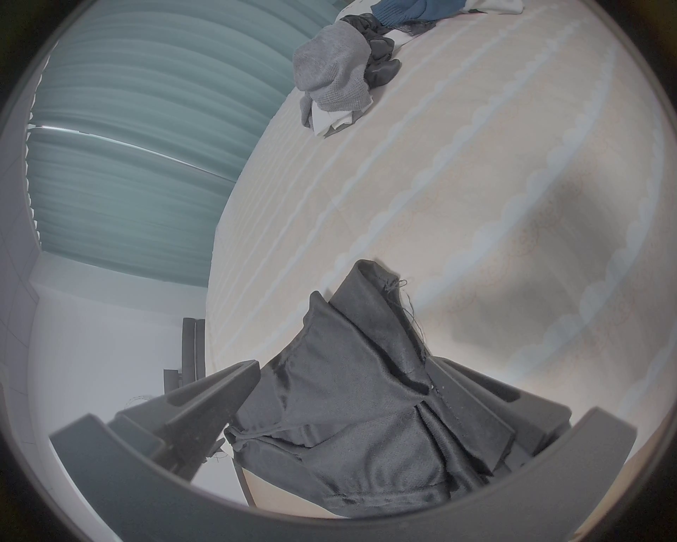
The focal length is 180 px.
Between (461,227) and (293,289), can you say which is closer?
(461,227)

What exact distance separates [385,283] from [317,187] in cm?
19.6

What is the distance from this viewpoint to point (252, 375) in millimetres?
81

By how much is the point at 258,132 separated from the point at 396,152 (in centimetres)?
136.7

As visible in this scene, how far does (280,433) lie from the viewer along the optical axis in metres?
0.216

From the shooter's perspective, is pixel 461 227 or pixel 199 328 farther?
pixel 199 328

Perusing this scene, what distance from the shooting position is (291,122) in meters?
0.487

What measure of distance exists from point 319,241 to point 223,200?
159.7cm

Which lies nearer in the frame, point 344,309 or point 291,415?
point 344,309

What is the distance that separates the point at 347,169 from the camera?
22.3 cm

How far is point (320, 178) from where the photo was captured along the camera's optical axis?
0.267 meters

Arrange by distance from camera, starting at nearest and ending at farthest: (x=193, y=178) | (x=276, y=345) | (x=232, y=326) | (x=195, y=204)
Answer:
(x=276, y=345) → (x=232, y=326) → (x=193, y=178) → (x=195, y=204)

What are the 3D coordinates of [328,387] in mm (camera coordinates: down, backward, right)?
(123, -172, -10)

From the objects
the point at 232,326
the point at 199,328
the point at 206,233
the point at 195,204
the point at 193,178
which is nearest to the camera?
the point at 232,326

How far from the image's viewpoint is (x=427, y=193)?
0.464 ft

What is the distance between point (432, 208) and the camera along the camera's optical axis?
13.7 cm

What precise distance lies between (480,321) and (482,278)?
28 millimetres

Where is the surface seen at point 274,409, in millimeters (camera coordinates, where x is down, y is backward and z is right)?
(219, -238, -101)

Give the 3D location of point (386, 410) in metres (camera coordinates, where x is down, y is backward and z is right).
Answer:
(0.114, -0.124, 0.040)

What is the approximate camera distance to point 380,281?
15.1cm

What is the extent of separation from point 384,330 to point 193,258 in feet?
7.636

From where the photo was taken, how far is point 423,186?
0.474 feet

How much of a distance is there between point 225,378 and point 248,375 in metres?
0.016
